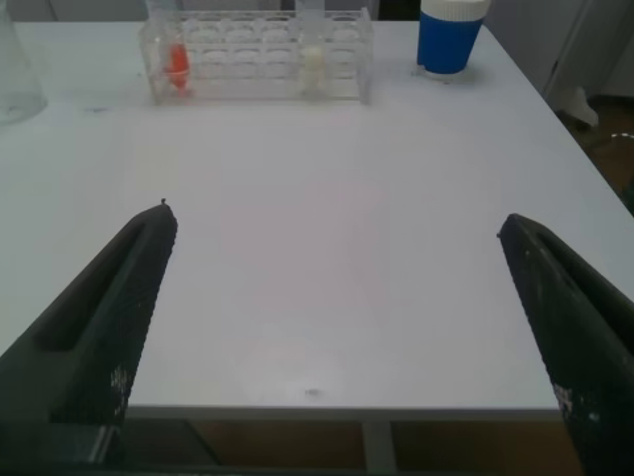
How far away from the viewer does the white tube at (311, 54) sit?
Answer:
44.8 cm
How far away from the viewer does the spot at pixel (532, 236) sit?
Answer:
11.1 cm
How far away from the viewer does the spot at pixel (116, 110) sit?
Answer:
45.8 cm
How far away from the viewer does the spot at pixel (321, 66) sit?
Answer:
45.3 cm
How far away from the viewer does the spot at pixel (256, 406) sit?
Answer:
24.1 cm
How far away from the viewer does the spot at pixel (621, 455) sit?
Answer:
7.6 cm
